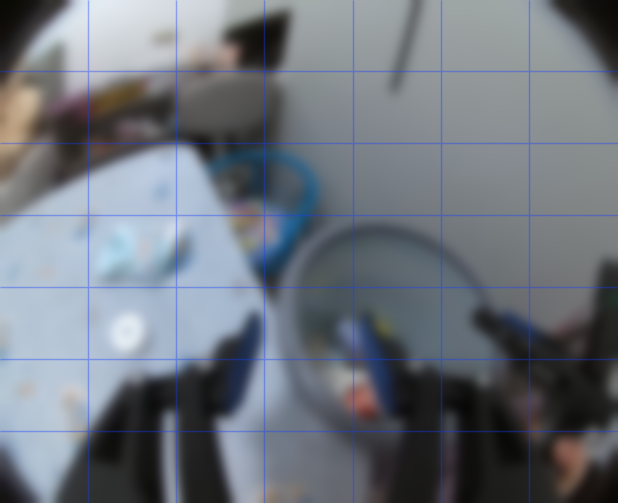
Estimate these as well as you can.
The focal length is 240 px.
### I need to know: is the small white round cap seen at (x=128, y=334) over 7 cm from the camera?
Yep

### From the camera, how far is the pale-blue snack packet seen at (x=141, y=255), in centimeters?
I'd say 20.2 cm.

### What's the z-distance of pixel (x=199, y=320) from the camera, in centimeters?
Depth: 19.6 cm.

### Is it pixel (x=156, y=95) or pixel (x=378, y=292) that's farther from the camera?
It's pixel (x=156, y=95).

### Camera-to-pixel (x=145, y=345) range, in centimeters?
16.8 cm or so.

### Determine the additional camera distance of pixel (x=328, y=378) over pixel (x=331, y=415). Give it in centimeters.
20.6 cm more distance.

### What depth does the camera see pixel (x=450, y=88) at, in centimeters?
Roughly 26.7 cm.

